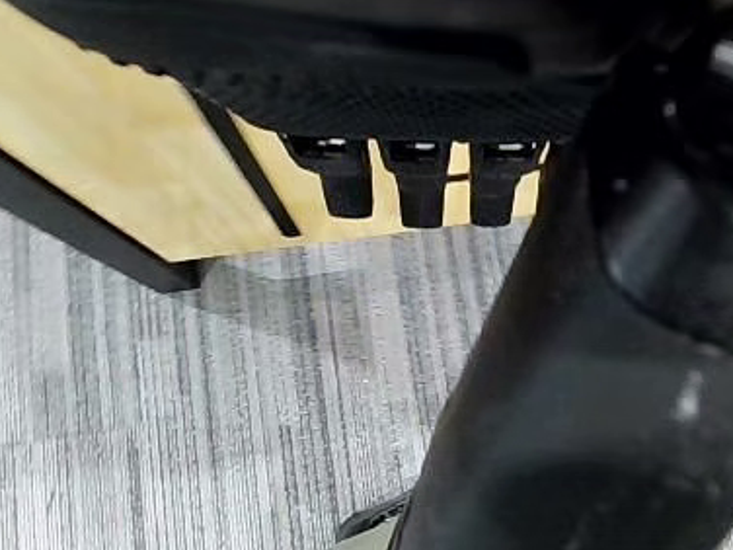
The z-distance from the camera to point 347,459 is six hundred thirty-five millimetres.
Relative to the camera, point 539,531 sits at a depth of sixty-five millimetres.
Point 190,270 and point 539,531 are six hundred sixty-six millimetres apart.
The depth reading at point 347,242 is six hundred eighty-seven millimetres.
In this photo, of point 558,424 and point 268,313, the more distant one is point 268,313.
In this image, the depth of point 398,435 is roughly six hundred thirty-three millimetres.
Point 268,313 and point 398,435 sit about one hundred ninety-nine millimetres from each other.
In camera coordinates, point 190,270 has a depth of six hundred ninety-six millimetres.
